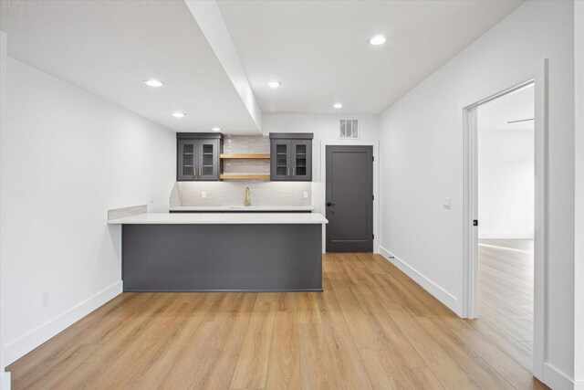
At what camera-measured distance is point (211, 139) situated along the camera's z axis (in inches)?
216

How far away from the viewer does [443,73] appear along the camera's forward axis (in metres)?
3.37

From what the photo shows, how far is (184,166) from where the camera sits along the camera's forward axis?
555 cm

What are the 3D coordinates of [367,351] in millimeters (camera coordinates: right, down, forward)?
(588, 1218, 2357)

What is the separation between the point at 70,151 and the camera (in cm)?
284

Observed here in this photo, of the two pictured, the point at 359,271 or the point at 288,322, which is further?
the point at 359,271

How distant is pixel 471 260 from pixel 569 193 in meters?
1.29

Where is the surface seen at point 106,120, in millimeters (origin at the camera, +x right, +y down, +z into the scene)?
(-2090, -842, 3398)

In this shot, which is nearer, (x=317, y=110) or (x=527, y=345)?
(x=527, y=345)

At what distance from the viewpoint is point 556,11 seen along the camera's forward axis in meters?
1.94

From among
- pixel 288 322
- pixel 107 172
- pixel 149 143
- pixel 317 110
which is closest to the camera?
pixel 288 322

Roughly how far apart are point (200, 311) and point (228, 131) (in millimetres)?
3334

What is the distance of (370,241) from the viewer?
19.0ft

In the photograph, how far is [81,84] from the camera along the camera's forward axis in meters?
2.86

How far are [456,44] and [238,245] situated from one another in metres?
3.14

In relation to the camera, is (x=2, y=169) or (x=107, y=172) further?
(x=107, y=172)

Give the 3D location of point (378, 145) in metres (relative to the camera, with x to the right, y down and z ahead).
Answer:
(1.66, -0.95, 5.81)

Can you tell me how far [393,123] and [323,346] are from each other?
3.85 meters

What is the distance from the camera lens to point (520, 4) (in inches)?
88.3

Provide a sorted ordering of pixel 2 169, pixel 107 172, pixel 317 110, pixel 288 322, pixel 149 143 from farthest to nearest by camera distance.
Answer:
pixel 317 110 > pixel 149 143 > pixel 107 172 > pixel 288 322 > pixel 2 169

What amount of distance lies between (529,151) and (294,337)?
7.80m

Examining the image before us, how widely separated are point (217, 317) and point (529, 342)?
108 inches

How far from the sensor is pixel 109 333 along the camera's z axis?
2.65 meters
